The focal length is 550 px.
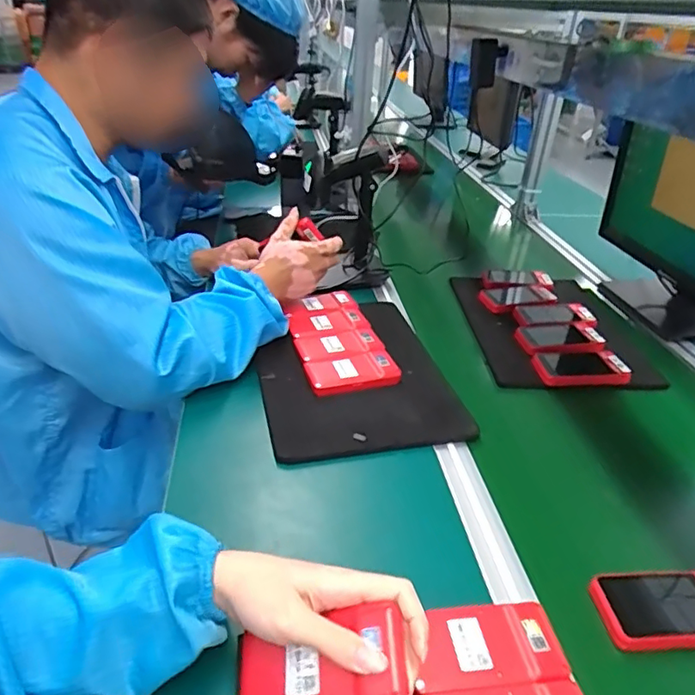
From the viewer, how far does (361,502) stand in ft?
1.993

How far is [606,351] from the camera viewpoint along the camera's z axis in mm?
837

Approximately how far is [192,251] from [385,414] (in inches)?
20.85

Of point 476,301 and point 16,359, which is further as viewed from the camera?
point 476,301

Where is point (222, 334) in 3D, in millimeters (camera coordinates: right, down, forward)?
(-160, -16, 704)

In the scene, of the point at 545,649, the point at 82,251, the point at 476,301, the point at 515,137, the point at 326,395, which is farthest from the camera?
the point at 515,137

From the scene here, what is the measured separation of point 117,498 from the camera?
0.858 meters

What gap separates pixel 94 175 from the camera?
704 mm

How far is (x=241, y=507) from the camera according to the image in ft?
1.896

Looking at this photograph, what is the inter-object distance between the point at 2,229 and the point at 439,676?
1.996 ft

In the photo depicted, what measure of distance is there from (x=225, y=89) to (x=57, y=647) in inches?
47.02

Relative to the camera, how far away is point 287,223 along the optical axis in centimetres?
86.2

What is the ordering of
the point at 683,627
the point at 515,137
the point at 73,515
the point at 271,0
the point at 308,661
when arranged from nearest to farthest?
1. the point at 308,661
2. the point at 683,627
3. the point at 73,515
4. the point at 271,0
5. the point at 515,137

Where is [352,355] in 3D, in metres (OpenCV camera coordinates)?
(0.007, 0.011, 0.775)

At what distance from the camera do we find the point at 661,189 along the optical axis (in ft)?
3.227

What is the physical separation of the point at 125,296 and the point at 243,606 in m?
0.389

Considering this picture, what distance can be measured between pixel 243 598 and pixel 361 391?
0.370 metres

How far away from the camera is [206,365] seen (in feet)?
2.267

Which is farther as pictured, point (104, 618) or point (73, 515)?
point (73, 515)

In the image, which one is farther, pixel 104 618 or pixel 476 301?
pixel 476 301

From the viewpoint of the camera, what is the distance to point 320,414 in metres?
0.677

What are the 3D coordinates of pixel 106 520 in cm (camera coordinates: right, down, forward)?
(-37.5, 26.9, 85.7)

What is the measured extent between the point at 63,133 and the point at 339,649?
2.155 ft
